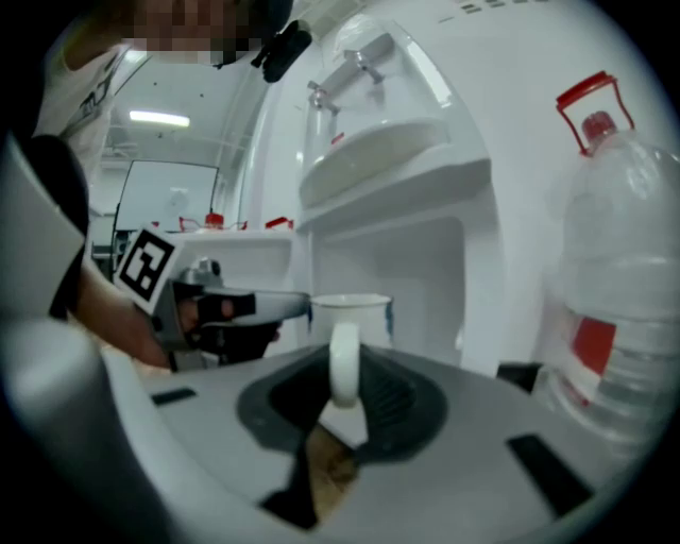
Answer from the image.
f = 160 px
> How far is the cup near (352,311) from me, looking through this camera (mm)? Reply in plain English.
The distance from the camera to the cup near (352,311) is 113mm.
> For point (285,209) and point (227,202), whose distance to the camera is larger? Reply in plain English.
Seen from the camera, of point (285,209) and point (227,202) the further one is point (227,202).
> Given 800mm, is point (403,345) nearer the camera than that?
yes
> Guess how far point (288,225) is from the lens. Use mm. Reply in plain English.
The distance from the camera to point (288,225) is 479mm.
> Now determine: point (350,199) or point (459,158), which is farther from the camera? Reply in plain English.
Between point (459,158) and point (350,199), the one that lies farther from the camera is point (350,199).
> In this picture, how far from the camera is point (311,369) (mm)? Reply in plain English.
The range from the camera to point (311,369) is 78mm.
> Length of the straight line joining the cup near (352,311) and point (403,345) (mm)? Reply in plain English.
A straight line from the cup near (352,311) to point (403,345) would be 306mm long.
